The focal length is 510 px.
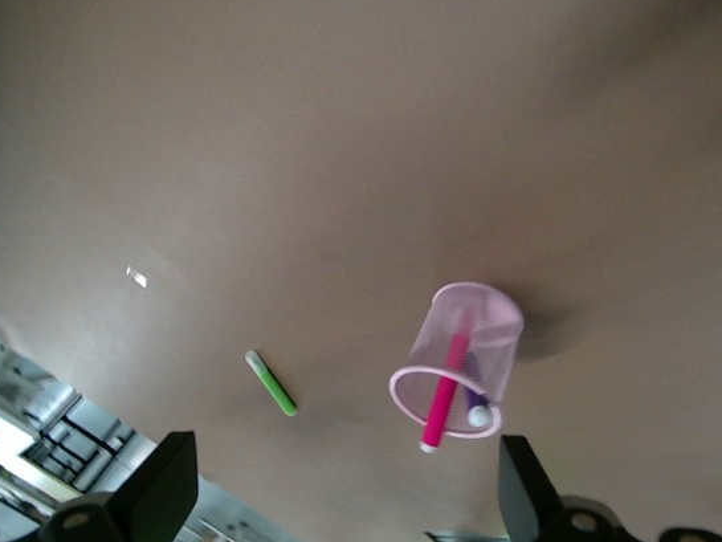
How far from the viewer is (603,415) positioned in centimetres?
47.0

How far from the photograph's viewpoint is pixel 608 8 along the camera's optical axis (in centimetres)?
25.1

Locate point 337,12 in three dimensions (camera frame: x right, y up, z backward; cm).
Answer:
(-1.5, 16.2, -31.7)

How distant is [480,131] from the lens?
12.99 inches

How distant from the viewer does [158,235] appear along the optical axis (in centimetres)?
58.9

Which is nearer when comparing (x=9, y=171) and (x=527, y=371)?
(x=527, y=371)

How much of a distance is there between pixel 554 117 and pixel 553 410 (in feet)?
1.02

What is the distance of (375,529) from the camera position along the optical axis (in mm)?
988

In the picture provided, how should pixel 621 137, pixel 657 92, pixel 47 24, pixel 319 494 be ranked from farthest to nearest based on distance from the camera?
1. pixel 319 494
2. pixel 47 24
3. pixel 621 137
4. pixel 657 92

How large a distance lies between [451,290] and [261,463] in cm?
72.2

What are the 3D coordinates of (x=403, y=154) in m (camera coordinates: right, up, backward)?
(0.031, 0.085, -0.369)

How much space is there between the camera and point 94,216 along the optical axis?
0.62 m

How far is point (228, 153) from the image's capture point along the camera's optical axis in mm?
446

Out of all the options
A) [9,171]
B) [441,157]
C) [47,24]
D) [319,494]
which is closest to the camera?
[441,157]

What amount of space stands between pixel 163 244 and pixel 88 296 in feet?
0.93

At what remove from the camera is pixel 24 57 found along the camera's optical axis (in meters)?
0.48

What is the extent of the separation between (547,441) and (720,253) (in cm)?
29.9

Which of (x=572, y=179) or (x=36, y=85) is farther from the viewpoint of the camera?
(x=36, y=85)

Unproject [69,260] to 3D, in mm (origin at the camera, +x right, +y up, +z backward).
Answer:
(-409, 15, -738)

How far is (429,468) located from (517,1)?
23.79 inches

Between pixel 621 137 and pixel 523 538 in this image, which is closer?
pixel 523 538

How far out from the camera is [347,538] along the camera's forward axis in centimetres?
110.9

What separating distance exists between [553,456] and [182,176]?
0.48 metres
